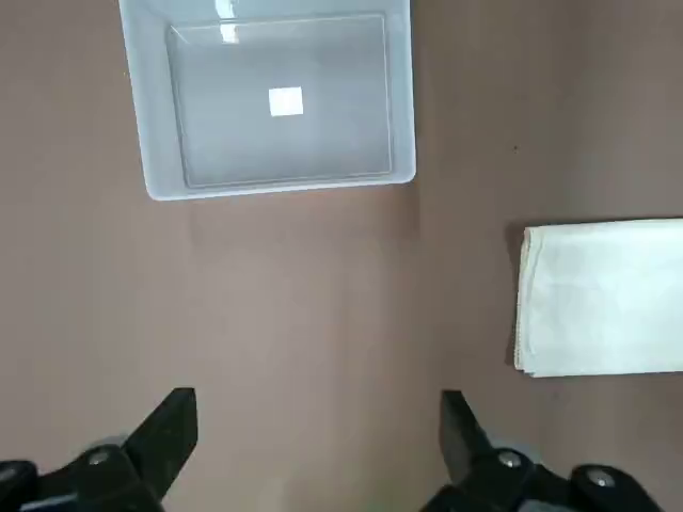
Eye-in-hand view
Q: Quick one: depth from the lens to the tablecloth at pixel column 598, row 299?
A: 0.624 m
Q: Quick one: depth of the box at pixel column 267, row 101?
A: 0.572 m
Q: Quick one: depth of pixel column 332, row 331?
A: 0.631 m
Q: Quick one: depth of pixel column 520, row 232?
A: 0.612 m
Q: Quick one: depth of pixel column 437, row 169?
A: 0.593 m
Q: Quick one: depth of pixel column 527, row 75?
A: 0.573 m
